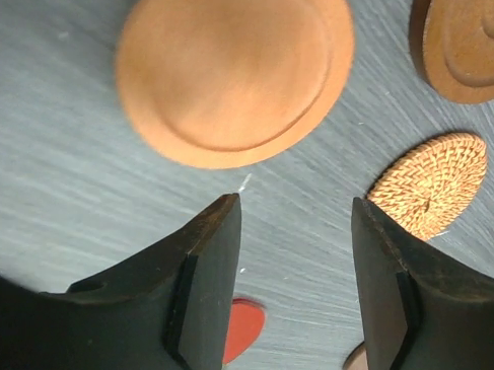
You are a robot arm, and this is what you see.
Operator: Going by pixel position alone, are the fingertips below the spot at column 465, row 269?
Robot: no
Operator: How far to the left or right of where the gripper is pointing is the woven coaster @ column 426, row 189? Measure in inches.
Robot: right by 3 inches
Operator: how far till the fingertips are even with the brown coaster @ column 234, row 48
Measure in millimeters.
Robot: 45 millimeters
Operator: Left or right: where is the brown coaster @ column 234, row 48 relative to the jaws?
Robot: left
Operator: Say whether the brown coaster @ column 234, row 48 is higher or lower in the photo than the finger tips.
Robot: higher
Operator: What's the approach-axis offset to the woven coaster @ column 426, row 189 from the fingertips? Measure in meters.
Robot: 0.07 meters
